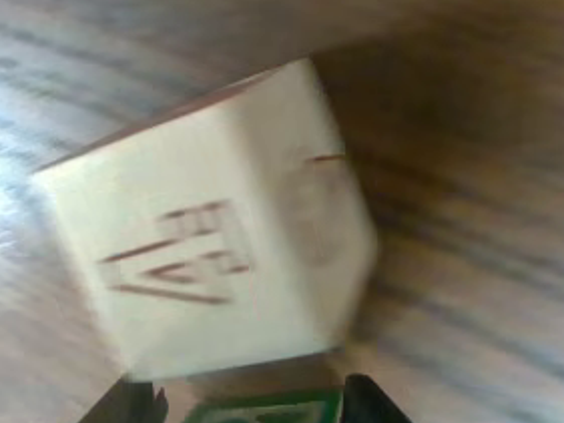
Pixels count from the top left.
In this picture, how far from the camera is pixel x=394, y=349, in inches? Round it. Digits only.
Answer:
4
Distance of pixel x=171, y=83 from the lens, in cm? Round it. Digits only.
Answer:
10
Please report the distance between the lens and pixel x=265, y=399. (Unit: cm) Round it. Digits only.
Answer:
11
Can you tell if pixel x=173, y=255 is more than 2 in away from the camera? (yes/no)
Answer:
Yes
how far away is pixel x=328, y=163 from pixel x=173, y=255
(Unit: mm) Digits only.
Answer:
29
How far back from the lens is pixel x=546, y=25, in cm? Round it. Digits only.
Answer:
8
